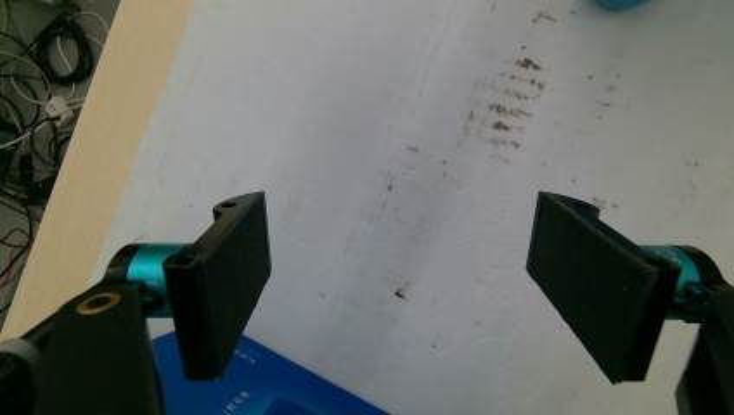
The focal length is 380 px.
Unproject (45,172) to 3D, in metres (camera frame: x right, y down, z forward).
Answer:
(-0.945, -0.101, 1.100)

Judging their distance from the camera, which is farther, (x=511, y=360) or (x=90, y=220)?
(x=90, y=220)

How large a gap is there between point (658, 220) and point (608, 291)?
20.7cm

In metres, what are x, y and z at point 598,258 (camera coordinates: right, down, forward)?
(0.050, 0.011, 0.080)

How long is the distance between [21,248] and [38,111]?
0.42 m

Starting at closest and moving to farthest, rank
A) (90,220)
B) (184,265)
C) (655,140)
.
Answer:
(184,265) → (655,140) → (90,220)

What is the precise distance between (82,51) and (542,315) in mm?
1370

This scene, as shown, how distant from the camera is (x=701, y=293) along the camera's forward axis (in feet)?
0.23

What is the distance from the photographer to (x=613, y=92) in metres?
0.24

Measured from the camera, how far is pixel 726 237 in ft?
0.74

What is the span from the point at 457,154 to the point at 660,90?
0.430 ft

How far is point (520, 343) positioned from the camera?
0.25m

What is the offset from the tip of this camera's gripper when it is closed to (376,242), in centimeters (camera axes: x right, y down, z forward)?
(-0.3, 1.9, 15.5)

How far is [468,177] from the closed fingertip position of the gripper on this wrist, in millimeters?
158

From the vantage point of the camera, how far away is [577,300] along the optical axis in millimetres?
87

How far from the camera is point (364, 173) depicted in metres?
0.27

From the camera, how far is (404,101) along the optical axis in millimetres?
267

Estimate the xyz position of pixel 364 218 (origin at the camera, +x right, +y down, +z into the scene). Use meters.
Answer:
(-0.001, 0.009, 0.269)

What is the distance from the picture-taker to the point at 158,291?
0.248 feet

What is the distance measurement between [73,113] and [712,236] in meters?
1.38

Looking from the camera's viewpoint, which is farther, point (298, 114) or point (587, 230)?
point (298, 114)

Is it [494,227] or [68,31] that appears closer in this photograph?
[494,227]

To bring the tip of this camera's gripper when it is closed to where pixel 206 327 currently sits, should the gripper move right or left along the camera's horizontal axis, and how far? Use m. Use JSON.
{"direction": "left", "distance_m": 0.042}

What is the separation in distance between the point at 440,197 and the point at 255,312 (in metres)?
0.16

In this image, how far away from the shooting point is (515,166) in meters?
0.25

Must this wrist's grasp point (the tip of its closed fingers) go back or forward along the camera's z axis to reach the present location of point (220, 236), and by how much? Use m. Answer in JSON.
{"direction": "back", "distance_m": 0.032}

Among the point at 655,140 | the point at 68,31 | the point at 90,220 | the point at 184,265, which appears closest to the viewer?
the point at 184,265
